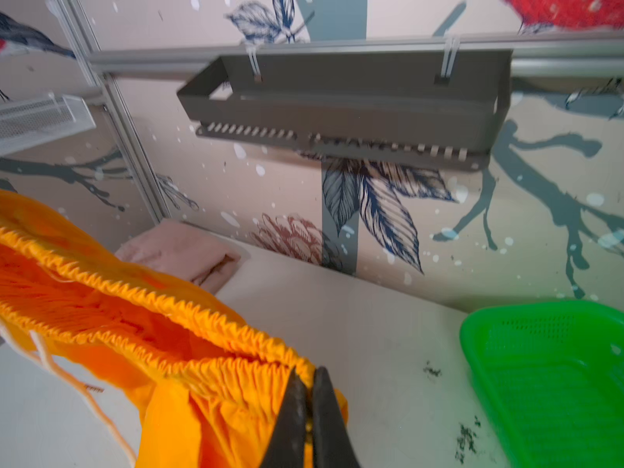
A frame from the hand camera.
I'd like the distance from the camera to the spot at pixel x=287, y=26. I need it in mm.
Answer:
About 413 millimeters
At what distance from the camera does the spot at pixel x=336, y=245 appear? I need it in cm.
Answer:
About 61 centimeters
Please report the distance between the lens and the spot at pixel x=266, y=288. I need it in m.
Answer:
About 0.59 meters
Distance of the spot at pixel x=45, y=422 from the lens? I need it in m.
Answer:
About 0.41 meters
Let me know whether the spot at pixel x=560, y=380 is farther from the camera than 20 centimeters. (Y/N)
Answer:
Y
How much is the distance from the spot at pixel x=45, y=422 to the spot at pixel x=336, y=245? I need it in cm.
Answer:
About 57 centimeters
